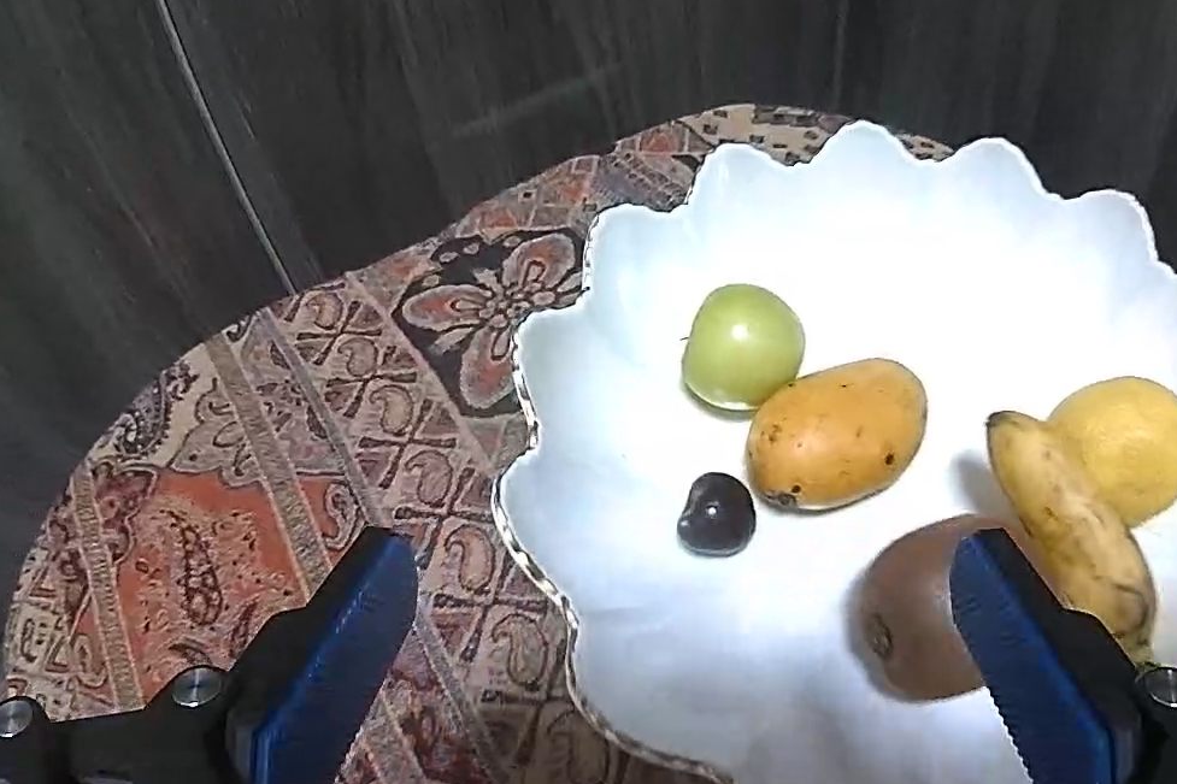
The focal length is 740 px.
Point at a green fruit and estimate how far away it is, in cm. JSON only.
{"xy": [743, 348], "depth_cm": 26.3}
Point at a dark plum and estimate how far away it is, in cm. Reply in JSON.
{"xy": [717, 513], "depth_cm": 24.0}
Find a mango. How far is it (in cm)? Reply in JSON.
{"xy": [837, 435], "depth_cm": 24.2}
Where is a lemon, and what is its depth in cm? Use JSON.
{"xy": [1123, 447], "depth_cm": 21.6}
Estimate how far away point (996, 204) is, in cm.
30.1
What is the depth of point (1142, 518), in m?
0.222
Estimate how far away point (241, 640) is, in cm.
23.0
